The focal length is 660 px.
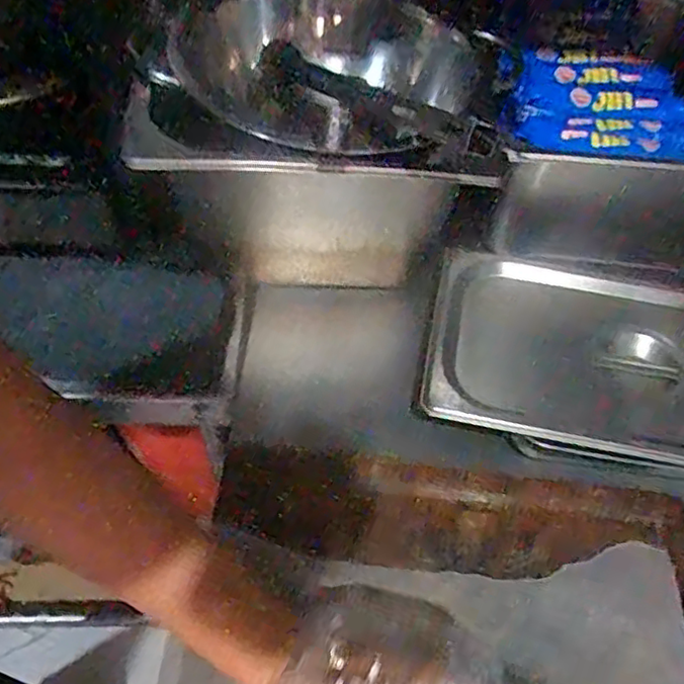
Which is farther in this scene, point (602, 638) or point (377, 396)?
point (377, 396)

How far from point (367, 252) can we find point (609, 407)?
0.230 meters

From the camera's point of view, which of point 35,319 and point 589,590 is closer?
point 589,590

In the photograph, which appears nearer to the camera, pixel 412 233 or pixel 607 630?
pixel 607 630

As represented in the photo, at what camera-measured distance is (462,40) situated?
1.893 feet

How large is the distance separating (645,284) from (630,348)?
68mm

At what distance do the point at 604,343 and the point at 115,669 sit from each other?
38.59 inches

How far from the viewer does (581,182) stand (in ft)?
1.645

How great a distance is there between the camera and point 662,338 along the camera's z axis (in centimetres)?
50.9

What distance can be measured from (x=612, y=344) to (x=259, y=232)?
290mm

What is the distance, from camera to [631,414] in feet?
1.653

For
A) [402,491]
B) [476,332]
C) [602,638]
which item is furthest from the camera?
[476,332]

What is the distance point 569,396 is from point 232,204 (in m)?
0.305

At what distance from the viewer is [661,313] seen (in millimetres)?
519

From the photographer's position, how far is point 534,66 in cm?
57.6

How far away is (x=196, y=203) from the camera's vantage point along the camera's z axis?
54.1cm

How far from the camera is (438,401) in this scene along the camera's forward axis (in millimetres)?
455

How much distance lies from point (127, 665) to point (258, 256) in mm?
861

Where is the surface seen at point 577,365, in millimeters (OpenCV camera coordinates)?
(186, 19, 515)

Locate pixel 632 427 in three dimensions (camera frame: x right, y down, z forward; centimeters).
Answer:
(22.7, 6.7, 50.3)

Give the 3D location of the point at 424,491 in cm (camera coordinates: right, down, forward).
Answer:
(5.3, 9.5, 41.6)

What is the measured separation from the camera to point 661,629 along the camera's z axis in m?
0.355

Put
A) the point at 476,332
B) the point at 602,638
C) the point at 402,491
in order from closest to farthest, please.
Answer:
the point at 602,638 < the point at 402,491 < the point at 476,332
